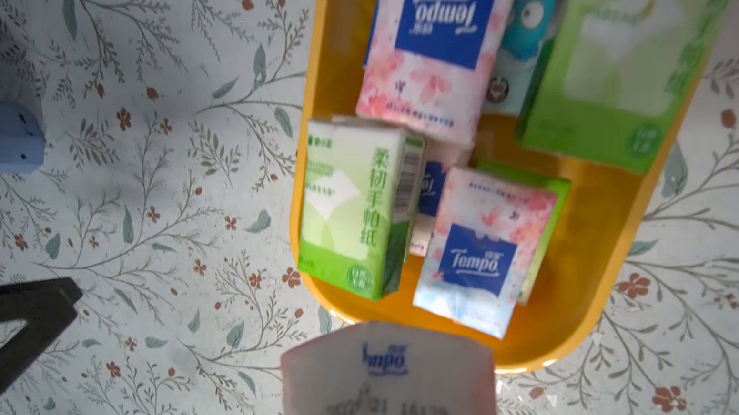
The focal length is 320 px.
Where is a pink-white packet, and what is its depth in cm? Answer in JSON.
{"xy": [443, 11], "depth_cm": 12.2}
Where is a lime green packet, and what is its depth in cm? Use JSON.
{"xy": [621, 63], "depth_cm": 11.5}
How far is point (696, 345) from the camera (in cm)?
20.1
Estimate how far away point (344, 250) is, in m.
0.154
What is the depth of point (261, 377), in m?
0.298
